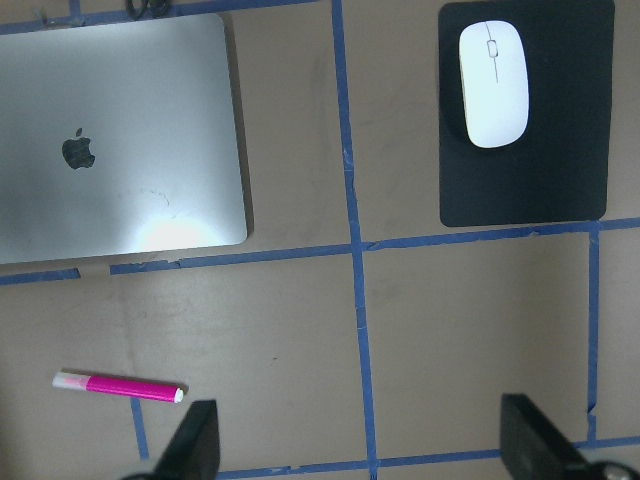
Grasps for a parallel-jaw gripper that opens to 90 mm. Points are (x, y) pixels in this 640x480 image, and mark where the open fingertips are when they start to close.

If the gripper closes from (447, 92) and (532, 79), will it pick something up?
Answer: Yes

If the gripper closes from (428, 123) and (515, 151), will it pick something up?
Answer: No

